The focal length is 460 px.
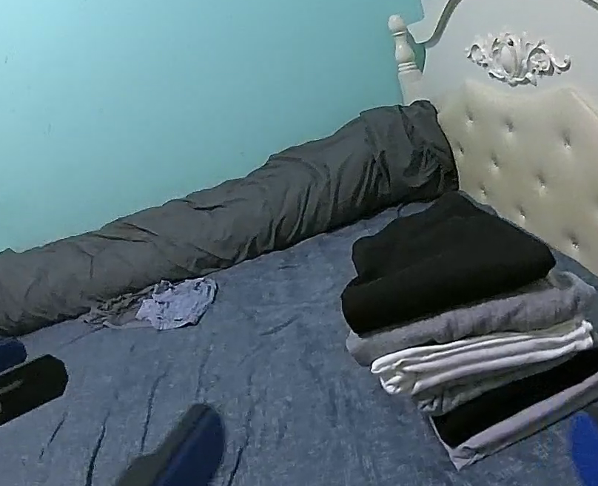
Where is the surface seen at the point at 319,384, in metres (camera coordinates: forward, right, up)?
(0.721, 0.029, -0.229)

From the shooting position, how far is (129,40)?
1365mm

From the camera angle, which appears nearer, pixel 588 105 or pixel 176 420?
pixel 588 105

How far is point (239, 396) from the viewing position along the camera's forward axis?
761mm

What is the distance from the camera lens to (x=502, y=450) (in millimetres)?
463

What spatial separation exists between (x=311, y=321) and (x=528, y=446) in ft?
1.755

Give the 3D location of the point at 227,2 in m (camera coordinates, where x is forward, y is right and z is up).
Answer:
(1.347, -0.270, 0.786)

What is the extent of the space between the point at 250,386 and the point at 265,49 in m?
1.083

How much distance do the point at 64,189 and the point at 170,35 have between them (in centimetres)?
64.8

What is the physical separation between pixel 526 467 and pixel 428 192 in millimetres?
884

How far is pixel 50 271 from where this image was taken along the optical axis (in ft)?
4.408

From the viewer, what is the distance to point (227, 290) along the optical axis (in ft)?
3.864

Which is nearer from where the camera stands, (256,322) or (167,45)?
(256,322)

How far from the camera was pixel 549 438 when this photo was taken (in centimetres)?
44.1

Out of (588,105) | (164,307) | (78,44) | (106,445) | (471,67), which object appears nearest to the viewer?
(588,105)

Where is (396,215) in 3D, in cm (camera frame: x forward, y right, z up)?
(122.1, 26.3, 7.6)

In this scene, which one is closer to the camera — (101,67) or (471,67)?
(471,67)

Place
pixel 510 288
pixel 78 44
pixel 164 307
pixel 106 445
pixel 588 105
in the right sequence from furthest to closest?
pixel 78 44
pixel 164 307
pixel 106 445
pixel 588 105
pixel 510 288

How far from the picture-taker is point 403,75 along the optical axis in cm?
141.6

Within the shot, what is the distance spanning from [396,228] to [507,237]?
0.176m

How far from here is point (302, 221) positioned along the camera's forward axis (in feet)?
4.173

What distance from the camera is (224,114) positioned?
4.812ft

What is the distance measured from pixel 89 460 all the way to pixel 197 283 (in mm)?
602
